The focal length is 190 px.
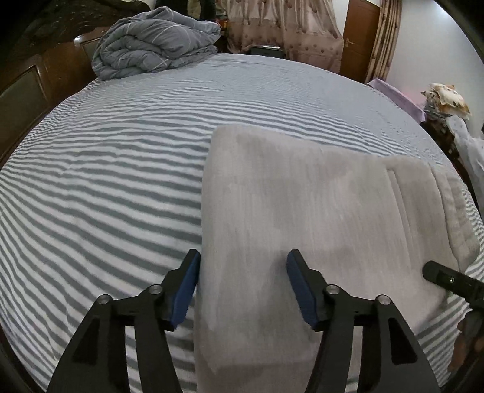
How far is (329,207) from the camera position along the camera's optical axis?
0.467ft

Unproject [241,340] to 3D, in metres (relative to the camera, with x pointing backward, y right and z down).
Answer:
(-0.086, -0.001, 0.079)

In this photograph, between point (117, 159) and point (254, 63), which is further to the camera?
point (254, 63)

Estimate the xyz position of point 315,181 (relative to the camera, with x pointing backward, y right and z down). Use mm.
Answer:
(-154, 64, -20)

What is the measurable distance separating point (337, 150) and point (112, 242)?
250mm

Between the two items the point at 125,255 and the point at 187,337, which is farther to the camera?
the point at 125,255

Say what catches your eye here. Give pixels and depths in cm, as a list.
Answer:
- striped bed (100, 168): 20.7 cm
- grey pants (302, 218): 13.6 cm

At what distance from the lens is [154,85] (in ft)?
1.418

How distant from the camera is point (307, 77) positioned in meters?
0.631

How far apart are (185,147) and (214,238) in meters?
0.167

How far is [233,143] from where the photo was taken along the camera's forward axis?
17.0 cm

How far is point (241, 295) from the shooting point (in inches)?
4.02

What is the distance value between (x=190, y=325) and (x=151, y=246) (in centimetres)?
7.7

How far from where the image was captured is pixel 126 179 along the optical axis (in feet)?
0.649

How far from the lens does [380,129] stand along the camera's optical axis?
0.386 meters

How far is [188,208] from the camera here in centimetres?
17.7

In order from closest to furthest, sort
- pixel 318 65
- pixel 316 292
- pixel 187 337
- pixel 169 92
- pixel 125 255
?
pixel 316 292 < pixel 187 337 < pixel 125 255 < pixel 169 92 < pixel 318 65

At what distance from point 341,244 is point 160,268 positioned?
0.147 meters
